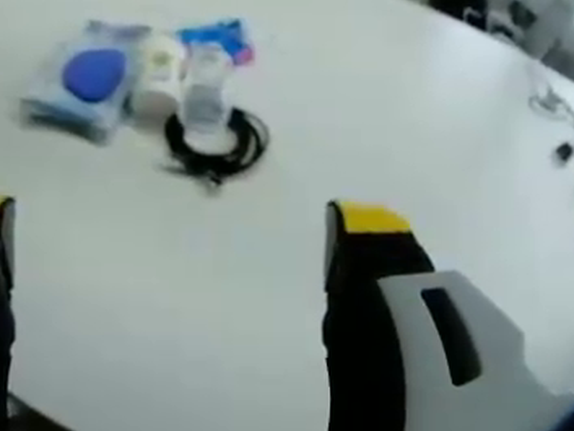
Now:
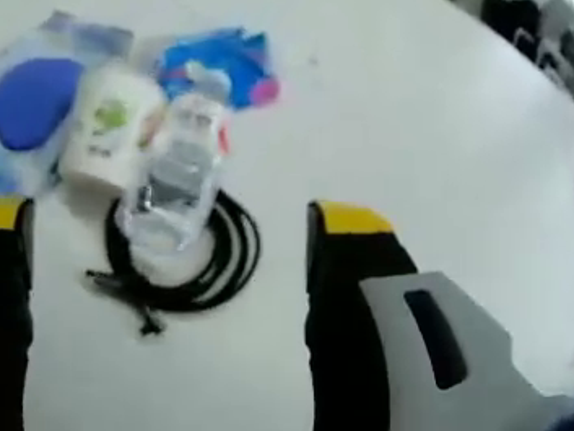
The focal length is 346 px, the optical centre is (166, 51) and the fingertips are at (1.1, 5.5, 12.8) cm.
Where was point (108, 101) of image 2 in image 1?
[157, 52]
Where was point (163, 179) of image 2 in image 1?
[196, 101]
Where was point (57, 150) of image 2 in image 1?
[125, 93]
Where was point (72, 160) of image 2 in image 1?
[143, 86]
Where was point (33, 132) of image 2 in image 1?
[100, 90]
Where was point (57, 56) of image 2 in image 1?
[101, 47]
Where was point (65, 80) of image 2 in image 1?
[113, 60]
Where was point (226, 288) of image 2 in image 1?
[252, 159]
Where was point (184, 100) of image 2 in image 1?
[201, 53]
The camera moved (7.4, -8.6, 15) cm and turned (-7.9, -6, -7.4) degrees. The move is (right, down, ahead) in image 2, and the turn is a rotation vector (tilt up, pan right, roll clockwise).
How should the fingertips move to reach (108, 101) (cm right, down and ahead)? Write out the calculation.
Match in image 1: (157, 52)
Lens distortion: small
With the camera's turn undone = (157, 52) rotated by (7.9, 6, 7.4) degrees = (196, 5)
Parallax in y = 5 - 101 = -96 px
Pixels from centre = 5 - 51 = -46 px
Depth = (focal length * move down - pixels from centre * move ahead) / parallax = (346 * (-8.6) - (-46) * 15) / (-96) = (-2975.6 - (-690)) / (-96) = -2285.6 / (-96) = 23.8 cm
Right of the camera = (x - centre x) * depth / focal length = (108 - 166) * 23.8 / 346 = -4.0 cm
Down from the camera = (y - centre y) * depth / focal length = (101 - 51) * 23.8 / 346 = 3.4 cm
Offset = (right, down, depth) - fingertips = (-4.0, 3.4, 23.8) - (1.1, 5.5, 12.8) = (-5.1, -2.1, 11.0) cm
Between the fingers? no
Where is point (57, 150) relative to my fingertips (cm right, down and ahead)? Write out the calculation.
Match in image 1: (125, 93)
Lens distortion: small
With the camera's turn undone = (125, 93) rotated by (7.9, 6, 7.4) degrees = (160, 42)
Parallax in y = 42 - 150 = -108 px
Pixels from centre = 42 - 51 = -9 px
Depth = (focal length * move down - pixels from centre * move ahead) / parallax = (346 * (-8.6) - (-9) * 15) / (-108) = (-2975.6 - (-135)) / (-108) = -2840.6 / (-108) = 26.3 cm
Right of the camera: about -8.8 cm
Down from the camera: about 8.0 cm
Offset = (right, down, depth) - fingertips = (-8.8, 8.0, 26.3) - (1.1, 5.5, 12.8) = (-9.9, 2.5, 13.5) cm
Between the fingers? no
